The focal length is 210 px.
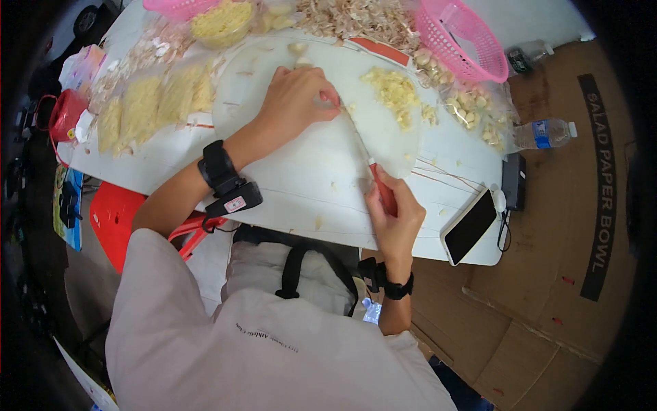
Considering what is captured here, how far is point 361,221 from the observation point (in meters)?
0.299

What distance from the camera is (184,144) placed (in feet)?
0.808

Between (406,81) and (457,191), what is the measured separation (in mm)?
214

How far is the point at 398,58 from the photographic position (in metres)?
0.283

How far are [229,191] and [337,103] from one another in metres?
0.179

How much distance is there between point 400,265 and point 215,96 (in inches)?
14.52

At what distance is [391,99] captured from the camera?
28.2 centimetres

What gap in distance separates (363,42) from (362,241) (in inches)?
13.11

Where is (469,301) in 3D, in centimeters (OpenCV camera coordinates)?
(42.8, 28.0, 45.6)

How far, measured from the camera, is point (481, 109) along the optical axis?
0.308 metres

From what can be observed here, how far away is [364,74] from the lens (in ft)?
0.914

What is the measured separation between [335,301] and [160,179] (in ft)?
1.193

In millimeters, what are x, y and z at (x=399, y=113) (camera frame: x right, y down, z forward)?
(119, -142, 289)

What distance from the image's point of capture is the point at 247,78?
25.1 cm

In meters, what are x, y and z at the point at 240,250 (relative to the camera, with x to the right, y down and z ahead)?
(-0.174, 0.094, 0.410)

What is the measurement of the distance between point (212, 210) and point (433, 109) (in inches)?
15.15

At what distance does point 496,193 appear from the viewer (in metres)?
0.343

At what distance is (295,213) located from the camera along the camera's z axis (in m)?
0.280
